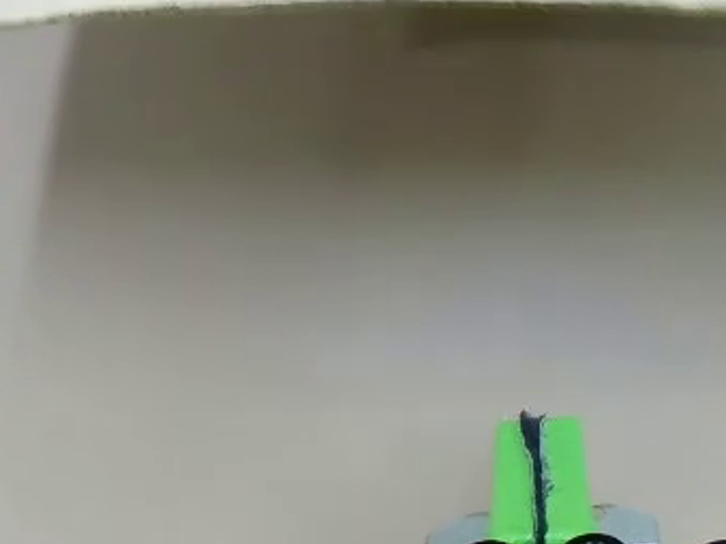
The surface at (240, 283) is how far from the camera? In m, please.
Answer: Close to 0.273 metres.
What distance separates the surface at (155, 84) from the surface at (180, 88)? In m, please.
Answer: ~0.011 metres
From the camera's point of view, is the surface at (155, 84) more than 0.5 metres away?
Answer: no
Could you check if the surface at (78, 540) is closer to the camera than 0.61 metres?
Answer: yes
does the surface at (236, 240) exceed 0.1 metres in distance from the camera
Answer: yes
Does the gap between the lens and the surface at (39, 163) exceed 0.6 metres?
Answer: no
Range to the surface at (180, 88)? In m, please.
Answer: That's 0.290 metres.
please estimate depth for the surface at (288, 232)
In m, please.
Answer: Looks like 0.274 metres.
